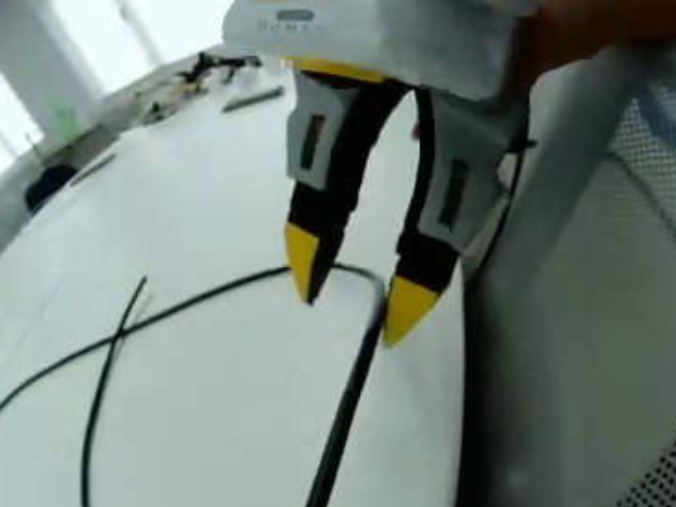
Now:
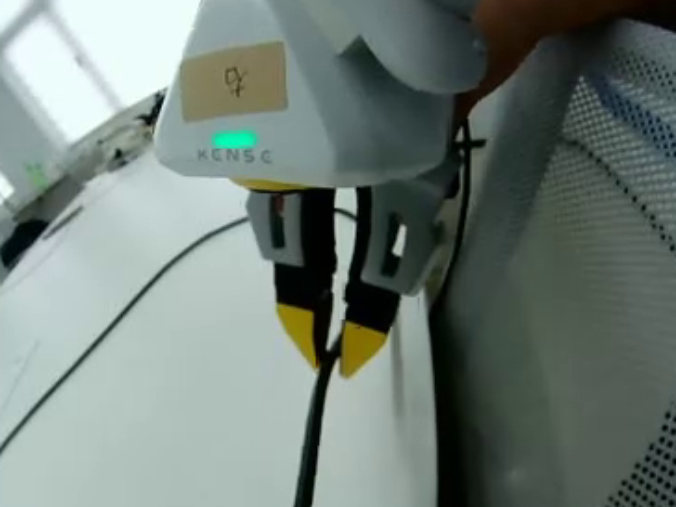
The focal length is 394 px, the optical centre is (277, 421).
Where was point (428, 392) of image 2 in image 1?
[457, 374]
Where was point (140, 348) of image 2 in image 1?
[163, 298]
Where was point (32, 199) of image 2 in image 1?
[61, 147]
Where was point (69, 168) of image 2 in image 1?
[103, 118]
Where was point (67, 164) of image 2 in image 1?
[101, 115]
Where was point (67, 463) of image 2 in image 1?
[77, 408]
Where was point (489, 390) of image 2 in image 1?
[518, 380]
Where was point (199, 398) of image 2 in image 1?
[222, 353]
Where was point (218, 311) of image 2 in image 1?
[248, 269]
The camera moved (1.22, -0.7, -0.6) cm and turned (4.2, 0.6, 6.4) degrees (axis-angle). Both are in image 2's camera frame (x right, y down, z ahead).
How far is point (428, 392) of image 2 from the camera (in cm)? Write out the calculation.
Same point in image 1: (457, 374)
Lens distortion: too large to triangulate
Depth by eye: about 24.4 cm
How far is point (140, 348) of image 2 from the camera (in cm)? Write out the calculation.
Same point in image 1: (163, 298)
Lens distortion: too large to triangulate
Depth by eye: about 40.2 cm
